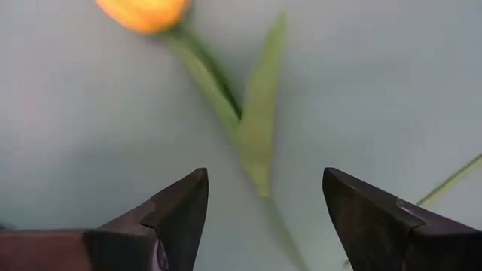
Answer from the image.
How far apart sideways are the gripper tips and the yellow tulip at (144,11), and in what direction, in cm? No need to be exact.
Maybe 5 cm left.
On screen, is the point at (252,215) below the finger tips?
Yes.
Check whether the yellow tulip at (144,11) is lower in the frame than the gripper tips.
No.
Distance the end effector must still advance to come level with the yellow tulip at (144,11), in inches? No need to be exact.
The yellow tulip at (144,11): 1 in.
